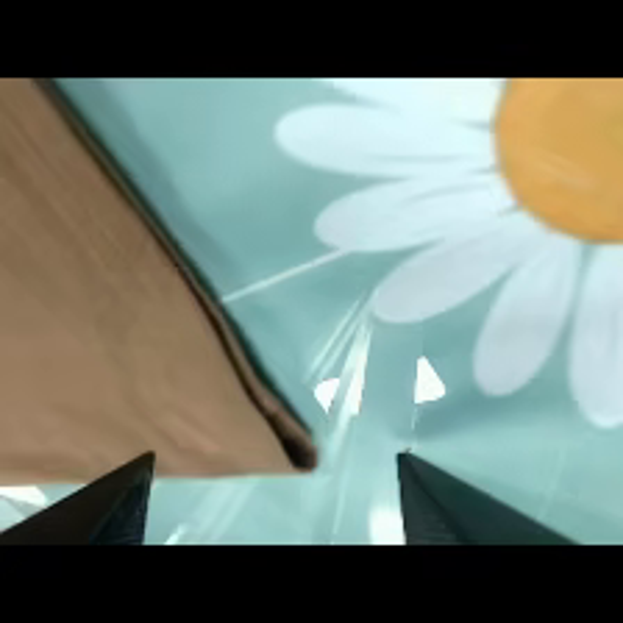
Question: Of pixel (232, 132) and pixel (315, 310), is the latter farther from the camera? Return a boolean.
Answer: True

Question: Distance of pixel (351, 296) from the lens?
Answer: Approx. 17.9 centimeters

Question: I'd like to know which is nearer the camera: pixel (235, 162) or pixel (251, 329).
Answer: Pixel (235, 162)

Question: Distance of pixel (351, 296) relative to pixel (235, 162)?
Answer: Approx. 4.8 centimeters

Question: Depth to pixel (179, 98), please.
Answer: Approx. 16.2 centimeters

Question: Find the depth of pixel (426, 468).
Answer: Approx. 17.9 centimeters

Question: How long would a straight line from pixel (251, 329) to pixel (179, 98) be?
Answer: Approx. 7.4 centimeters

